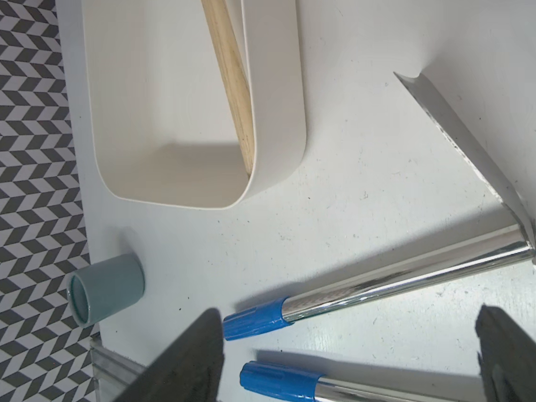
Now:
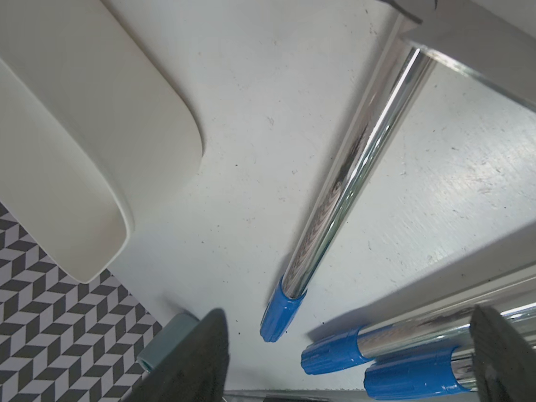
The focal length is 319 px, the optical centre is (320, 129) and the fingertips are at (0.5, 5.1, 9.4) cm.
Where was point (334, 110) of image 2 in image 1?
[418, 225]
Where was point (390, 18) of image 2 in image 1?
[498, 212]
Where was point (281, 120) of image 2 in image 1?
[374, 201]
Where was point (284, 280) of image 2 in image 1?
[287, 302]
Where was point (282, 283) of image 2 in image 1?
[283, 303]
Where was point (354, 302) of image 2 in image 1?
[323, 351]
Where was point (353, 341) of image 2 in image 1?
[311, 383]
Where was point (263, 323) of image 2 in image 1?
[230, 321]
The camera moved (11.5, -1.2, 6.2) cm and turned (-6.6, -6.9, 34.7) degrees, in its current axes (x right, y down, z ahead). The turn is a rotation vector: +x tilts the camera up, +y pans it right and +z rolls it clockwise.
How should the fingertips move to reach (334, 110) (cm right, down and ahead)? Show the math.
Match in image 1: (418, 225)
Lens distortion: small
Without the rotation = (418, 225) rotated by (6.6, 6.9, -34.7) degrees = (486, 106)
Parallax in x = 486 - 334 = 152 px
Pixels from centre = 486 - 320 = 166 px
Depth = (focal length * move right - pixels from centre * move ahead) / parallax = (319 * 11.5 - 166 * 6.2) / 152 = (3668.5 - 1029.2) / 152 = 2639.3 / 152 = 17.4 cm
Right of the camera = (x - centre x) * depth / focal length = (334 - 320) * 17.4 / 319 = 0.8 cm
Down from the camera = (y - centre y) * depth / focal length = (110 - 129) * 17.4 / 319 = -1.0 cm
Offset = (right, down, depth) - fingertips = (0.8, -1.0, 17.4) - (0.5, 5.1, 9.4) = (0.3, -6.1, 8.0) cm
Is that point where the fingertips would close? no
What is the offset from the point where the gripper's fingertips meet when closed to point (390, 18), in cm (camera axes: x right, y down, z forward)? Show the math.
Match in image 1: (498, 212)
Lens distortion: small
Without the rotation = (498, 212) rotated by (6.6, 6.9, -34.7) degrees = (556, 45)
Parallax in x = 556 - 390 = 166 px
Pixels from centre = 556 - 320 = 236 px
Depth = (focal length * move right - pixels from centre * move ahead) / parallax = (319 * 11.5 - 236 * 6.2) / 166 = (3668.5 - 1463.2) / 166 = 2205.3 / 166 = 13.3 cm
Right of the camera: about 2.9 cm
Down from the camera: about -4.3 cm
Offset = (right, down, depth) - fingertips = (2.9, -4.3, 13.3) - (0.5, 5.1, 9.4) = (2.4, -9.4, 3.9) cm
Is that point where the fingertips would close? no
